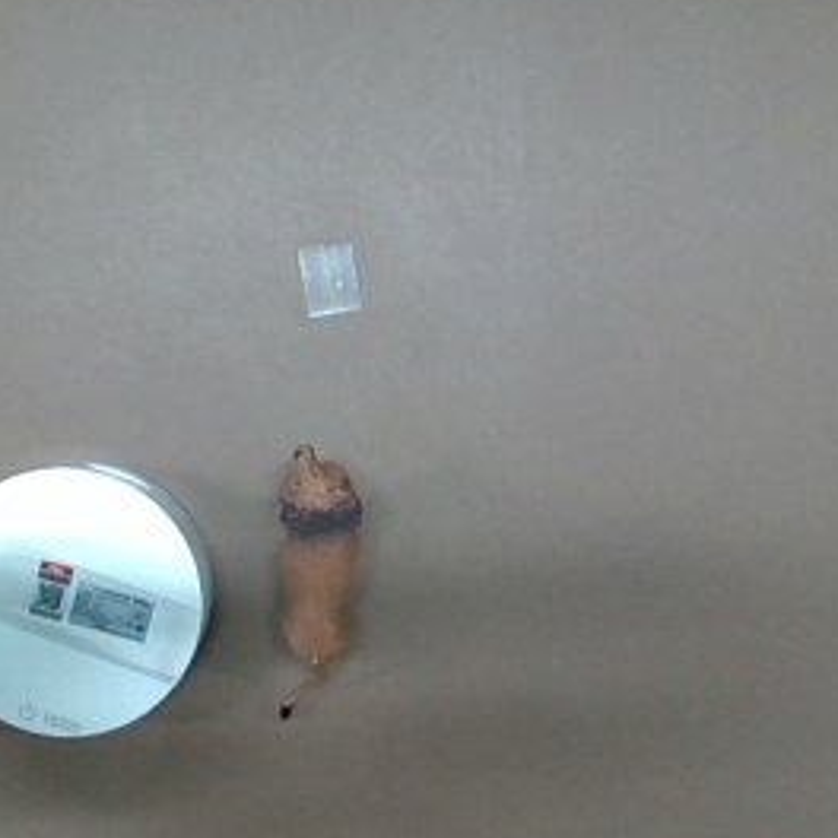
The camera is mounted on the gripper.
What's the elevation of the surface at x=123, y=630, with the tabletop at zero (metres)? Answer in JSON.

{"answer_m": 0.027}

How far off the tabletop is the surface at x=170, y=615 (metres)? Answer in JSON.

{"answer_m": 0.030}

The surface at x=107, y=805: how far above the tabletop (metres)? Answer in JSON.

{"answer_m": 0.000}

